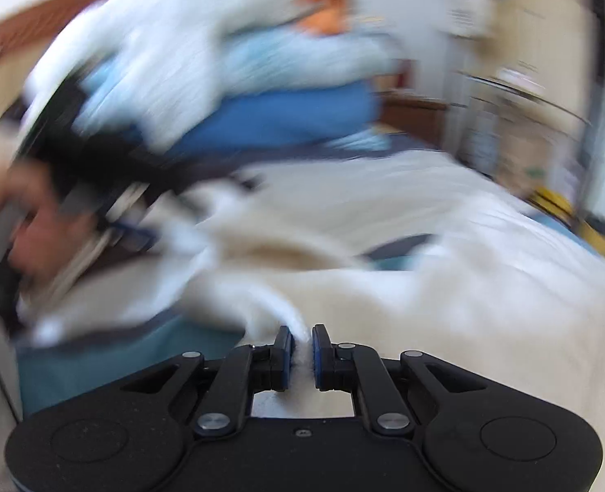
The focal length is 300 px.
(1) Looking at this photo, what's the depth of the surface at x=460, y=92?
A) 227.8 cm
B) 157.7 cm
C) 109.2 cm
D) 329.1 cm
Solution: B
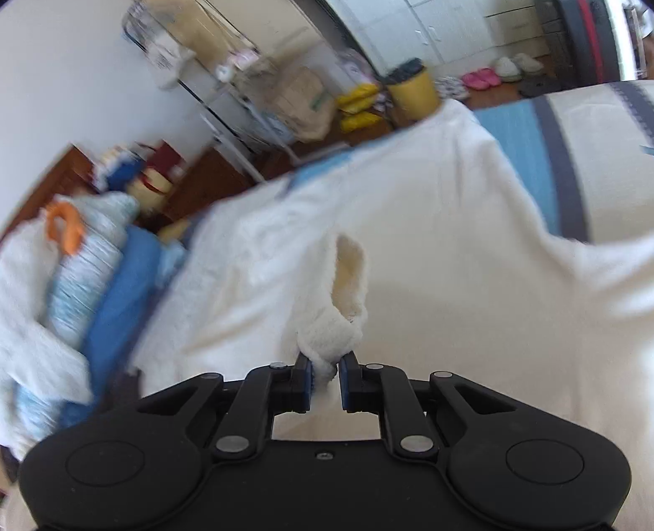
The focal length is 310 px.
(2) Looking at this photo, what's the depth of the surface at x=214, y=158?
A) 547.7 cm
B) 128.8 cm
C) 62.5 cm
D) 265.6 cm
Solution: B
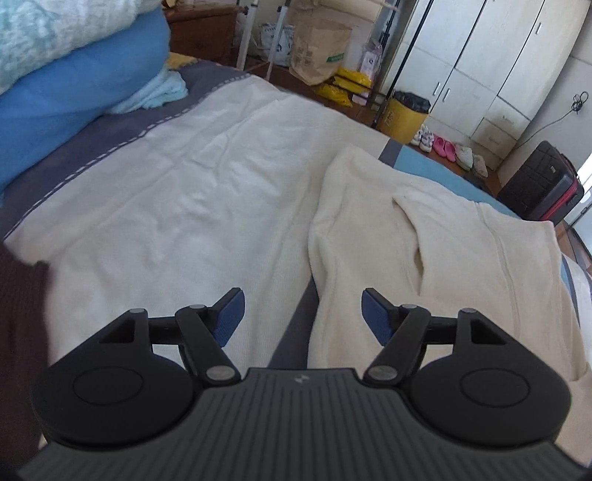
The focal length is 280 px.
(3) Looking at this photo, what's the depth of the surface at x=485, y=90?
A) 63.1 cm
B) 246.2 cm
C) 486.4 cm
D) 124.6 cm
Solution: D
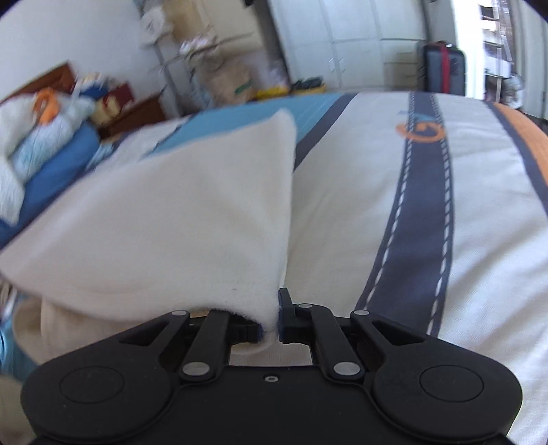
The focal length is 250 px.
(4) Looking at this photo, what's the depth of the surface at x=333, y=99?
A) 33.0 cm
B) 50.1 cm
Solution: B
